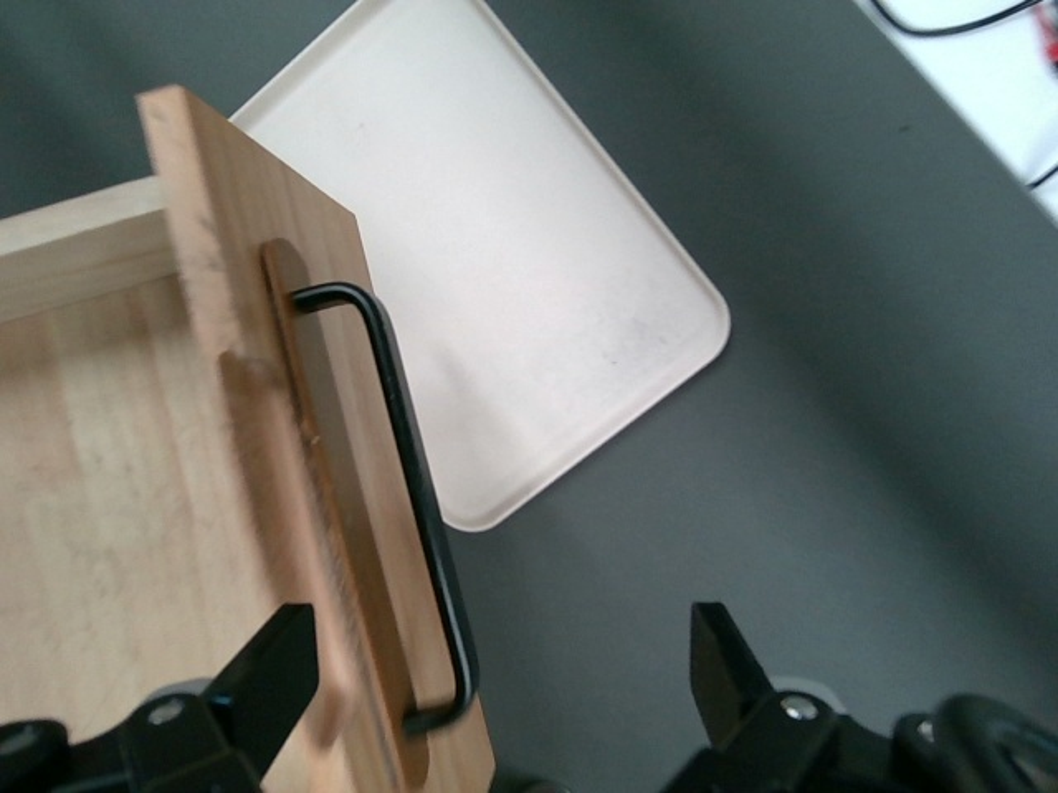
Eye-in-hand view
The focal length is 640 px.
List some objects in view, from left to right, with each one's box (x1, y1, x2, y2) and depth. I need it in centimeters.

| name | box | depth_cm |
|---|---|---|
| wooden drawer | [0, 88, 493, 793] | 28.4 |
| white plastic tray | [233, 0, 729, 530] | 49.1 |
| white plastic tray | [856, 0, 1058, 221] | 44.3 |

